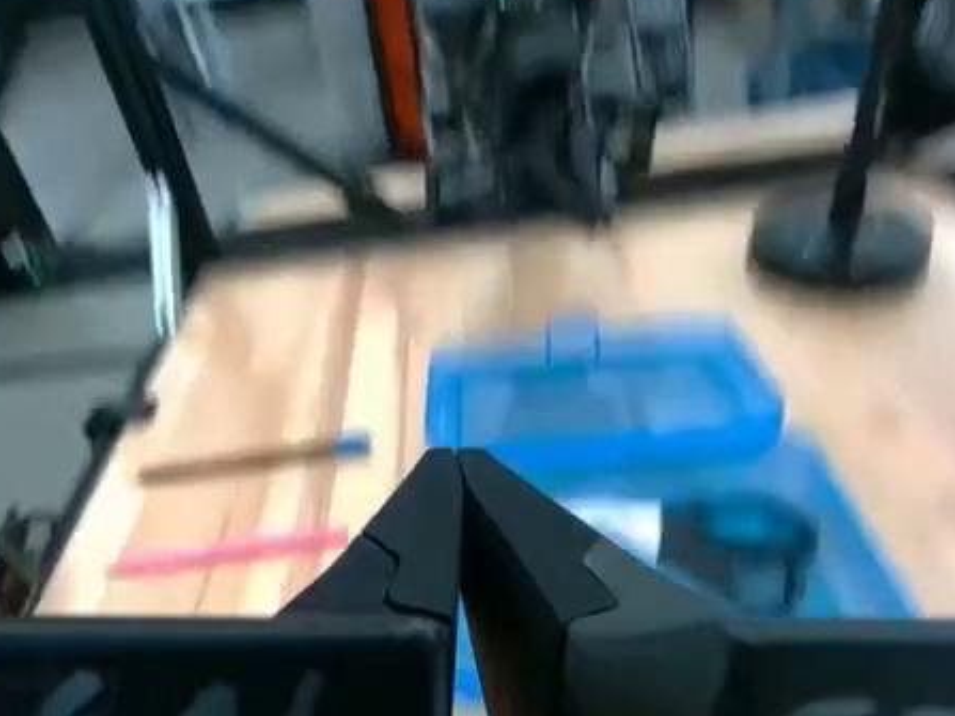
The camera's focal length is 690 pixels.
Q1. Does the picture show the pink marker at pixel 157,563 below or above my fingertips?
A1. Below.

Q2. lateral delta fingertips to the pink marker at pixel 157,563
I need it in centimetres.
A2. 15.4cm left.

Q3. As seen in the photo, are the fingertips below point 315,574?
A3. No.

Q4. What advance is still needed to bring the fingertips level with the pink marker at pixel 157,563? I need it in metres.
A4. Approximately 0.261m.

